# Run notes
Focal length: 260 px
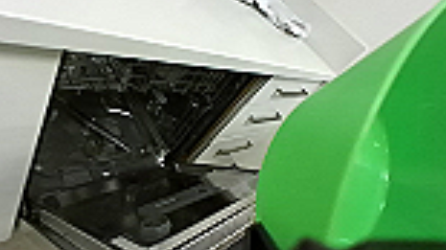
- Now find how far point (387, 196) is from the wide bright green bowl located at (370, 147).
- 3.9 cm
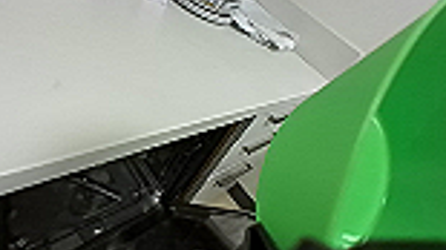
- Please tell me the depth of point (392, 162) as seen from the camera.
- 17.5 cm
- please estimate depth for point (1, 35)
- 40.3 cm
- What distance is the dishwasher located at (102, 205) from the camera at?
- 104.7 cm
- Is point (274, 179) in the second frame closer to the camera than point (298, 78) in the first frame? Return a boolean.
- True
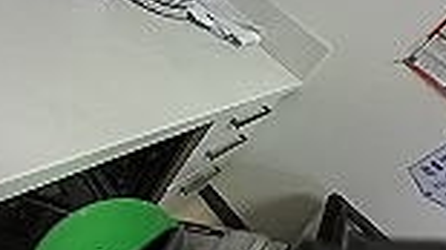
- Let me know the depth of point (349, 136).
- 101.6 cm
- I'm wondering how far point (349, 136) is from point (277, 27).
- 52.1 cm
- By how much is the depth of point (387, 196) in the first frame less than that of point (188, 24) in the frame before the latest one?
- 61.6 cm
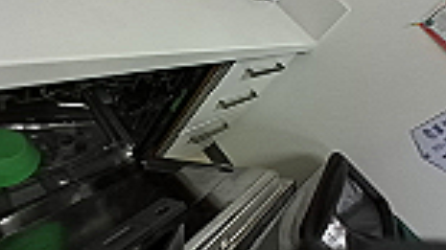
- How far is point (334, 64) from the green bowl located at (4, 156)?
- 122.2 cm
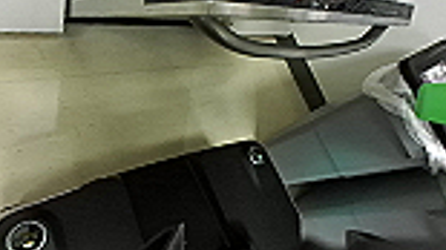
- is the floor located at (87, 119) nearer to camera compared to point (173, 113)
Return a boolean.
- True
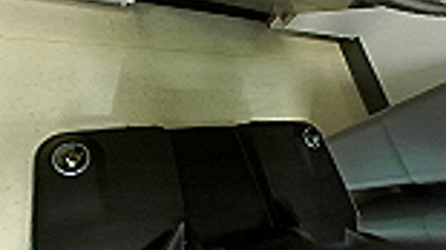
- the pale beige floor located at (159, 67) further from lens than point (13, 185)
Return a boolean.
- True
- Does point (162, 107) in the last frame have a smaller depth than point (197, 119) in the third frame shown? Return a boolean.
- False
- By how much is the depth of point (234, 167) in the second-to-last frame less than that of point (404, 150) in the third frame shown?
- 21.6 cm
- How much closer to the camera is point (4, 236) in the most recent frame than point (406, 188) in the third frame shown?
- 37.4 cm
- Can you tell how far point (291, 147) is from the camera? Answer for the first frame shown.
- 11.0 cm
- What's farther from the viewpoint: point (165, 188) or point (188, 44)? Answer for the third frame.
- Point (165, 188)
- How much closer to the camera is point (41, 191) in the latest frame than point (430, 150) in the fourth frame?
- 55.6 cm
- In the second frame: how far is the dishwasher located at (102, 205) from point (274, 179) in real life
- 109.9 cm
